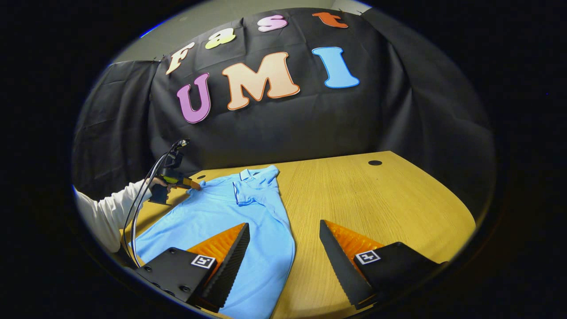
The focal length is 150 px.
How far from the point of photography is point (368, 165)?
0.451 meters

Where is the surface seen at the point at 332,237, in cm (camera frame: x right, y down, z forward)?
(4.2, 7.3, 10.3)

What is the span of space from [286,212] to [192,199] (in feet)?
1.192

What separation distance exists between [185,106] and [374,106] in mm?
1032

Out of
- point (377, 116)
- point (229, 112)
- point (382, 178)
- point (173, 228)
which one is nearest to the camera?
point (173, 228)

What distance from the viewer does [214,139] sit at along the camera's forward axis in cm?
71.4

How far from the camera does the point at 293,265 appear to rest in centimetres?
15.6

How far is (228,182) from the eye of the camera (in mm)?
551

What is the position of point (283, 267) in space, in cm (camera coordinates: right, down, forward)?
(-0.1, 17.4, 15.4)

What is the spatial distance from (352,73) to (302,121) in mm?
378

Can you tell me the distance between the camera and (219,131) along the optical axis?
692 mm

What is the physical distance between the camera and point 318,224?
23.7 centimetres

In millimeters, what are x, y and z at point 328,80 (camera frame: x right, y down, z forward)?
(200, -423, 515)

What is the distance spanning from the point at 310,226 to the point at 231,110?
2.205ft

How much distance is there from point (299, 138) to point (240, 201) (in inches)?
16.71

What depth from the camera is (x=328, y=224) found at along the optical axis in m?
0.126

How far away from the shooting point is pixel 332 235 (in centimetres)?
10.6

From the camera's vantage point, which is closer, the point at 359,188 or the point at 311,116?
the point at 359,188

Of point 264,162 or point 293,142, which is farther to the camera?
point 264,162

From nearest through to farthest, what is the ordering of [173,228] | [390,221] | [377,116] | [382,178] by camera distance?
[390,221] < [173,228] < [382,178] < [377,116]

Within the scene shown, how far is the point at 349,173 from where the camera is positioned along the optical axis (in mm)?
420

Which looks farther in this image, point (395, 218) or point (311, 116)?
point (311, 116)

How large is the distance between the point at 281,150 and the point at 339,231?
598 mm
